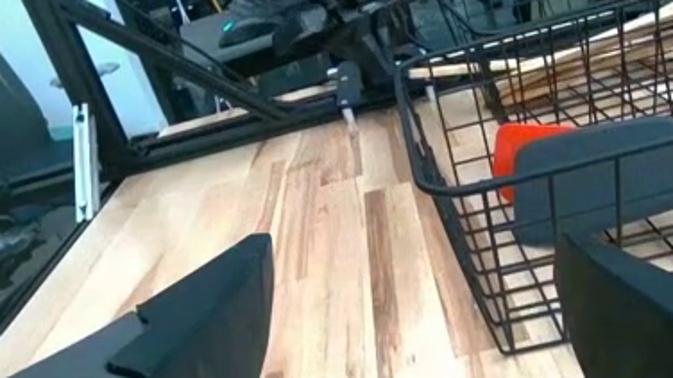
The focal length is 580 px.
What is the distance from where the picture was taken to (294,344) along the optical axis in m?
0.382

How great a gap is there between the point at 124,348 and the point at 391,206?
1.456 ft

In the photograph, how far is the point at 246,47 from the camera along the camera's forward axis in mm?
1057

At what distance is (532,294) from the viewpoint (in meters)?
0.355

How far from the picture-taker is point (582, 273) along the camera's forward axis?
9.3cm

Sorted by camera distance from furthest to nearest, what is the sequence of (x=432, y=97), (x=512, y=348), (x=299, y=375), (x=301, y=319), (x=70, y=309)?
(x=432, y=97), (x=70, y=309), (x=301, y=319), (x=299, y=375), (x=512, y=348)

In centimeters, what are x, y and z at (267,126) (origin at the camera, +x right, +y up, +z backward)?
(-8.9, 8.3, -75.9)

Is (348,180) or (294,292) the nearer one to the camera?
(294,292)

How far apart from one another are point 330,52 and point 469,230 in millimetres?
252

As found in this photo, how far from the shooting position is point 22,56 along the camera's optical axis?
3.118m

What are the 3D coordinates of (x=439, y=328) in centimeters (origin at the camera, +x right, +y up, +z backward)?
(6.3, -8.4, -35.4)

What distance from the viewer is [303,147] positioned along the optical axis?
696 millimetres

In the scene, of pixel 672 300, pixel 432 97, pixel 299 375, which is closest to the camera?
pixel 672 300

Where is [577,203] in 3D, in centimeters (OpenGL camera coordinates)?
(16.0, -0.9, -37.6)

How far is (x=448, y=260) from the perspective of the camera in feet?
1.349

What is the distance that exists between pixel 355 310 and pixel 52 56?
53.4cm

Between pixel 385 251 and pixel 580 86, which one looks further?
pixel 580 86

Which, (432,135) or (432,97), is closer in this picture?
(432,135)

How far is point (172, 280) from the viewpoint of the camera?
0.503 meters

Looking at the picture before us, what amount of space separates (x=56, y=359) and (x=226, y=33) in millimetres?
1099

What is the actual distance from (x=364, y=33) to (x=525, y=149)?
0.750 ft

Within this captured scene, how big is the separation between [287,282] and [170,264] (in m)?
0.136

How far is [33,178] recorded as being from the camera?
2.740 feet
